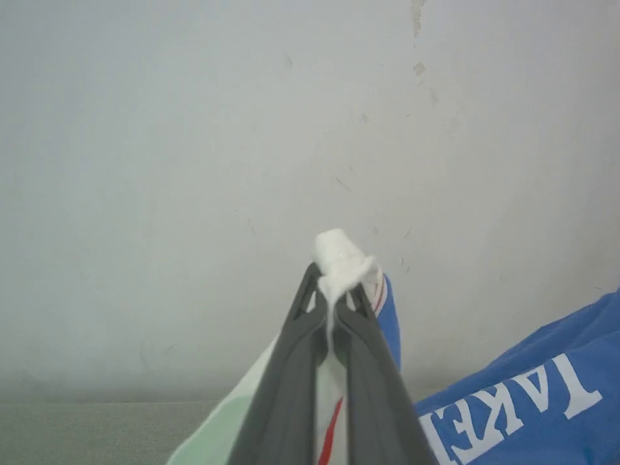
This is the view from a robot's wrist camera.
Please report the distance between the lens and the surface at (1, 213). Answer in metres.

The estimated depth of the surface at (1, 213) from the camera is 0.394m.

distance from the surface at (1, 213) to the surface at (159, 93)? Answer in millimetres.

The distance of the surface at (1, 213) from the surface at (159, 93) is about 235mm.

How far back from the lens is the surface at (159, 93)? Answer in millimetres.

The surface at (159, 93) sits 374mm from the camera.

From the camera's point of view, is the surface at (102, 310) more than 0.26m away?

yes

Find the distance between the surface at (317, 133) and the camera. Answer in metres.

From where the picture was taken, the surface at (317, 133) is about 0.429m away.

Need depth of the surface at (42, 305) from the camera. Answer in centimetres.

The surface at (42, 305) appears at a camera distance of 45.3cm.

